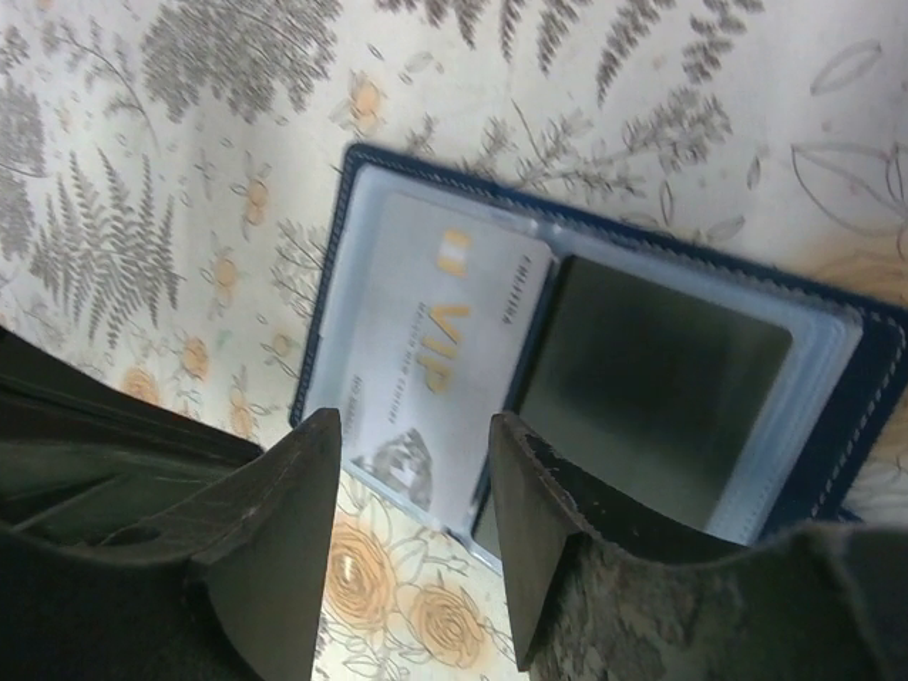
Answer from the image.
Q1. Moving the card holder at (689, 363) the greatest distance sideways to touch a side border, which border, right or left, would it touch?
A1. Left

Q2. For a person standing where the camera is and facing the same way, which hand, left or right, is farther from the card holder at (689, 363)?
A2. Left

